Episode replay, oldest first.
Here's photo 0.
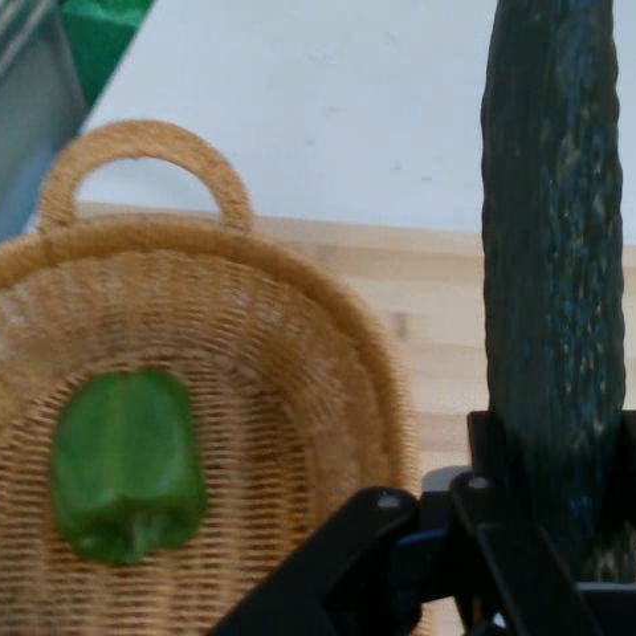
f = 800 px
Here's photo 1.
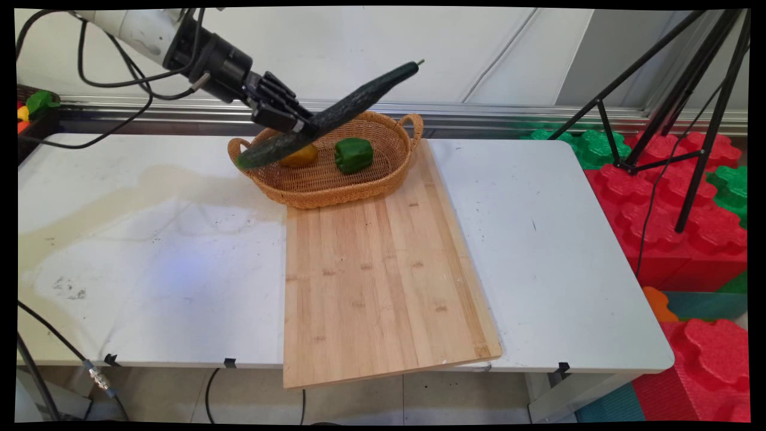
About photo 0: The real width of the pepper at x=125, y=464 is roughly 2.6 inches.
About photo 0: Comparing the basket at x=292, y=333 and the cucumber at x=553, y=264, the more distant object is the basket.
